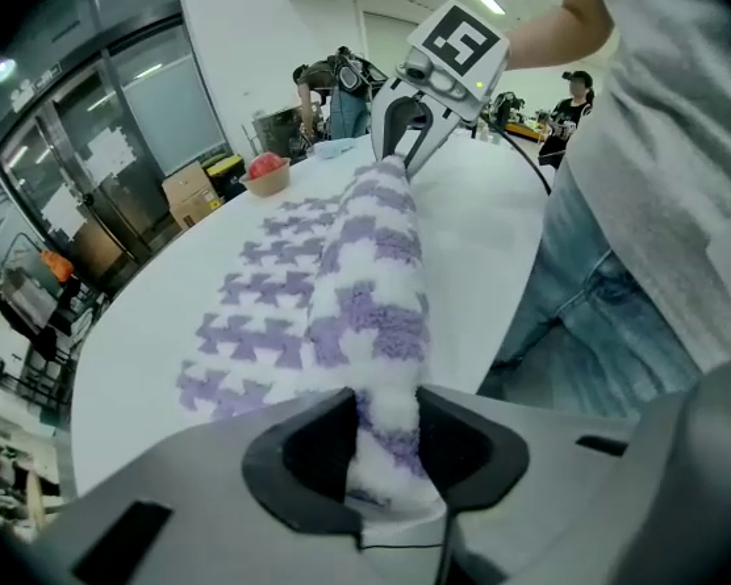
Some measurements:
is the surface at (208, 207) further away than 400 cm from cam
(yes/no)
no

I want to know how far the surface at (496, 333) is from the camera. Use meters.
Its depth is about 0.15 m.

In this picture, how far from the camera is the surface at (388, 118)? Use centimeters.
19 cm or so.

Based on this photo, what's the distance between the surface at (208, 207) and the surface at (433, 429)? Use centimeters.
Looks like 349 cm.

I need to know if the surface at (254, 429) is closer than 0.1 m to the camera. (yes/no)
yes

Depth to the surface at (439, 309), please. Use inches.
I'd estimate 7 in.

